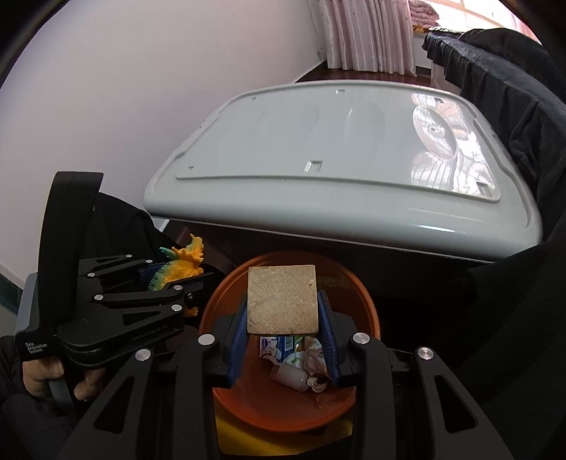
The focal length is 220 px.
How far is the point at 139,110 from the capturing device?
0.486 metres

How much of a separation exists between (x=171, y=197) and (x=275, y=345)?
33.4cm

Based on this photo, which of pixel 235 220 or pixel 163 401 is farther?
pixel 235 220

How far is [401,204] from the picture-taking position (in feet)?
0.664

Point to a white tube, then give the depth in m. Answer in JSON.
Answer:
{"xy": [289, 376], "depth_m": 0.384}

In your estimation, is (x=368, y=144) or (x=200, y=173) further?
(x=200, y=173)

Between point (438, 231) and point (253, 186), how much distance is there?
0.735ft

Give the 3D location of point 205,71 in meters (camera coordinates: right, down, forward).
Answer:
(-0.330, -0.721, 0.641)

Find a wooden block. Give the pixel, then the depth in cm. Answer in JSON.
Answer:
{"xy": [281, 301], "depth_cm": 11.0}

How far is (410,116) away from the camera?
289mm

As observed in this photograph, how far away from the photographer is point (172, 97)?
1.881ft

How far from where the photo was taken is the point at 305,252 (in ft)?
0.961

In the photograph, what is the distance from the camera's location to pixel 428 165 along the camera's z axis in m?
0.222

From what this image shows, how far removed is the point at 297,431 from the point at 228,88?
3.776 feet

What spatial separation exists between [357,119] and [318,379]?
48.4 cm

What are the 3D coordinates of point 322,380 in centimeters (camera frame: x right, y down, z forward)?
(7.4, 26.4, 36.7)

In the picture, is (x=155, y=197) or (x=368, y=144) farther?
(x=155, y=197)

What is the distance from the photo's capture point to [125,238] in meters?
0.231

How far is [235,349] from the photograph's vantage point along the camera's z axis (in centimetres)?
7.7
